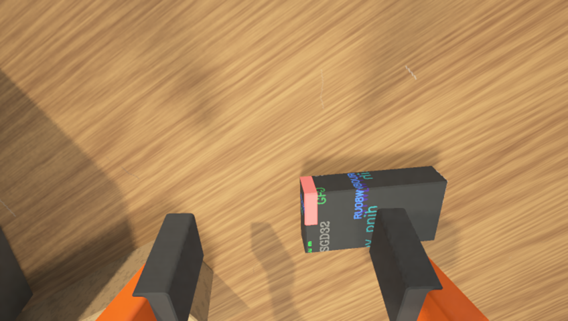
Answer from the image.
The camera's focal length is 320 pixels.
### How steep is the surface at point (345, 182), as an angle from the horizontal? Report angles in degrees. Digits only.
90

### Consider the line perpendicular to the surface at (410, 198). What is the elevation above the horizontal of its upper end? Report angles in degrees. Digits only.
90

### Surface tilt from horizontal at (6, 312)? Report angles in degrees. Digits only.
90

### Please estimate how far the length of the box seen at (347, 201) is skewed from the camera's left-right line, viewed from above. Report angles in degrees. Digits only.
2

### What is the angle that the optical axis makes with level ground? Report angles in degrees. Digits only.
62

